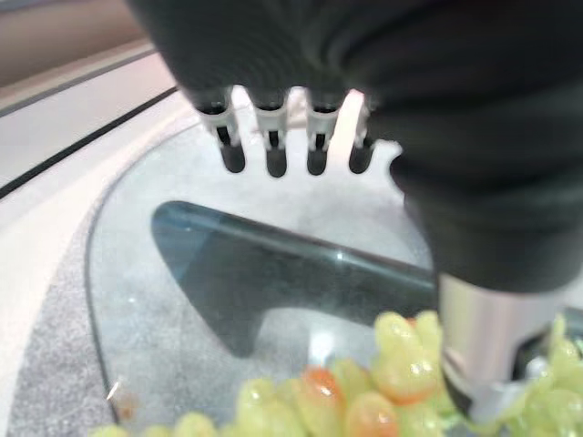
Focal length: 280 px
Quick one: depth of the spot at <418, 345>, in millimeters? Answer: 126 millimeters
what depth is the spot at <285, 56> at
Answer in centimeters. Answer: 7.0 centimeters
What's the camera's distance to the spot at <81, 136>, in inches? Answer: 43.1 inches
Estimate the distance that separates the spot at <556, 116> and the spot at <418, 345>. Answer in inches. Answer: 4.3 inches
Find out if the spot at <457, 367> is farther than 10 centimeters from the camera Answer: no
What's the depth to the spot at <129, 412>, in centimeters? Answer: 16.2 centimeters
